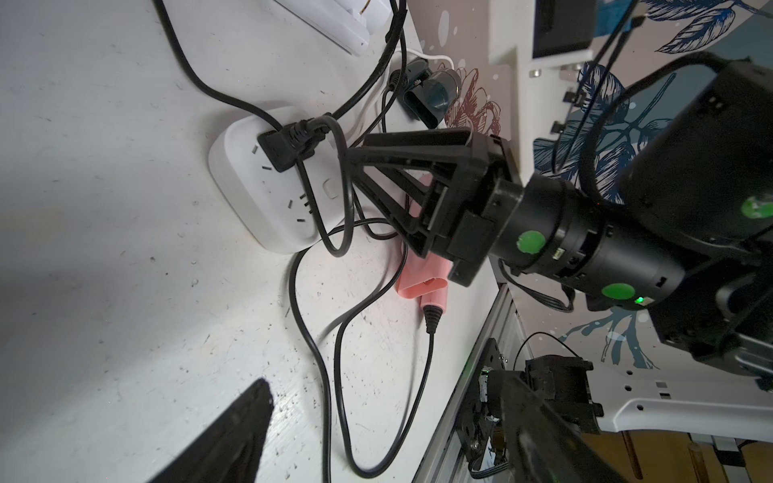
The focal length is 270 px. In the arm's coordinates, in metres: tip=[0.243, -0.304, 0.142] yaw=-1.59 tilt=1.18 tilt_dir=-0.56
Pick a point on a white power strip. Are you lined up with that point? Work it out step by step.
White power strip: pixel (264, 193)
Spot straight below the gripper: (223, 383)
Offset right in the image ≈ -0.015 m (measured in the arm's xy plane; from this camera angle, the point appears right of the landing spot)
Offset up in the image ≈ 0.110 m
Image right, in the arm's axes = (cos(yaw), sin(yaw)) = (cos(-1.59), sin(-1.59)) = (-0.019, -1.000)
Image up, in the arm's axes = (-sin(yaw), cos(yaw)) = (1.000, -0.019)
Move = offset right * image right + offset up * image up = -0.015 * (-0.019, -1.000) + 0.110 * (1.000, -0.019) = (0.110, 0.013) m
Goal = tip + move = (0.243, -0.304) + (0.110, 0.013) = (0.353, -0.291) m
Length of the move = sqrt(0.110^2 + 0.013^2) = 0.111 m
Lined up (within 0.02 m)? 0.111 >= 0.02, so no
